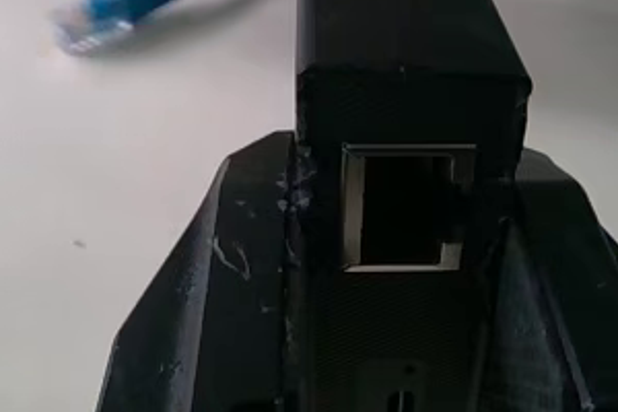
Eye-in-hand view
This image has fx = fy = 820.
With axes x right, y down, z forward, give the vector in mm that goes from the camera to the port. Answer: (10, 9, 77)
